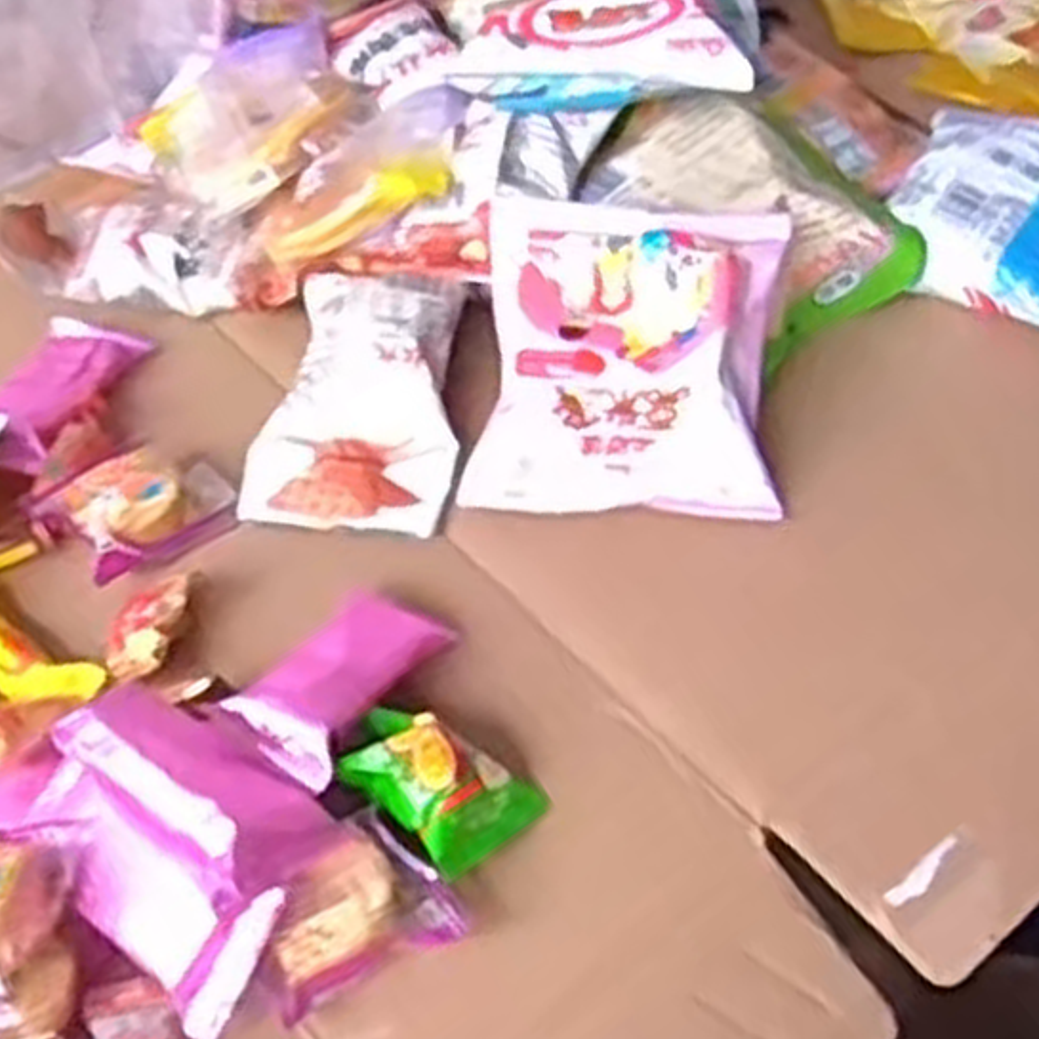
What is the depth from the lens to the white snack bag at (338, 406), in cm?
59.8
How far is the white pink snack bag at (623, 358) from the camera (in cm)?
58.0
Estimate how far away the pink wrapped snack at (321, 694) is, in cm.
49.2
